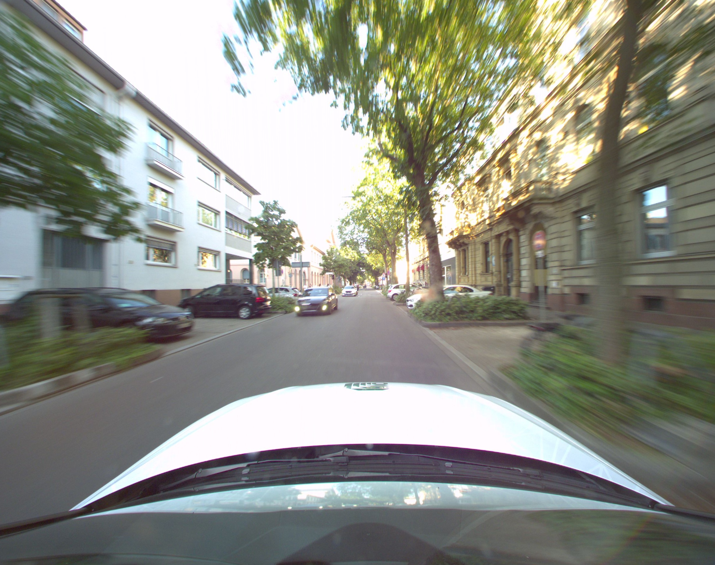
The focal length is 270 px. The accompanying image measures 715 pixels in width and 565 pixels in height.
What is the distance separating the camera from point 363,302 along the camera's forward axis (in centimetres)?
2269

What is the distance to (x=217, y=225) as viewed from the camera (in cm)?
2060

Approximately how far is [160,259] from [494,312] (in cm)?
1719

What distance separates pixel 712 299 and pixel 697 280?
0.51 m

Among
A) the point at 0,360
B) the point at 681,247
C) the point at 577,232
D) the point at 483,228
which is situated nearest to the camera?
the point at 0,360

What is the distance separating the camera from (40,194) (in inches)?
195

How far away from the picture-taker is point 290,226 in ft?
53.8

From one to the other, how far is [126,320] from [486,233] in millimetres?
19798

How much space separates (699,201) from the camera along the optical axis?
667 cm

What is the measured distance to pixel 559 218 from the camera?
11.4 m

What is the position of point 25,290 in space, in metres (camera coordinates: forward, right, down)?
(8.96, -11.29, 0.32)

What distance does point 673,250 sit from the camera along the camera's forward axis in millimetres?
7258

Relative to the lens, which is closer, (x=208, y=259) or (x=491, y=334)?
(x=491, y=334)

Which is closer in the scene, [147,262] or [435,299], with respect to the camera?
[435,299]

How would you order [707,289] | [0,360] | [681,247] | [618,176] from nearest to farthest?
[618,176] < [0,360] < [707,289] < [681,247]

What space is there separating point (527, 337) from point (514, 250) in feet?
42.0

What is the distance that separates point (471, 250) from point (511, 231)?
6.46 metres

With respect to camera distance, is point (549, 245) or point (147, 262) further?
point (147, 262)

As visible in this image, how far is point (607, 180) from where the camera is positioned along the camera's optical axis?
3.05 metres

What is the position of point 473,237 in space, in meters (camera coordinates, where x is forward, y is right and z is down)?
(21.15, 8.75, -3.36)

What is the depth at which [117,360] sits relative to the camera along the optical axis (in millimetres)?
5071

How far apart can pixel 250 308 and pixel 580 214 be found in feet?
48.0

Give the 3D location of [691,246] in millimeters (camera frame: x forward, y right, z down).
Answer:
(6859, 8424, -862)
